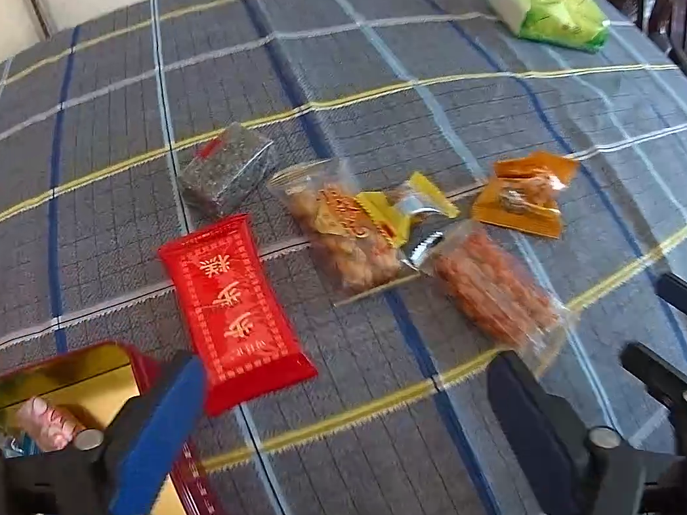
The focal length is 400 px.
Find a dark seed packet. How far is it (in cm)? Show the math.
Position in the image: (224, 174)
Edges: (188, 206), (264, 135)
Size in the image = √((264 − 188)² + (206 − 135)²) = 104 px
Actual size ≈ 6.7 cm
Depth = focal length × actual size ÷ size in the image = 400 × 6.7 ÷ 104 = 25.8 cm
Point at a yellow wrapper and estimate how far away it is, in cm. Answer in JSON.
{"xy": [401, 208], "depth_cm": 23.7}
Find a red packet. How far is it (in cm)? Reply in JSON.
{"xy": [236, 310], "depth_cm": 21.3}
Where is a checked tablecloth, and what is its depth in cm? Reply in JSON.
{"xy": [416, 488], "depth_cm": 18.6}
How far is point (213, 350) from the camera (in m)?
0.201
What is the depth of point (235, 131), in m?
0.255
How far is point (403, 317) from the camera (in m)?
0.231
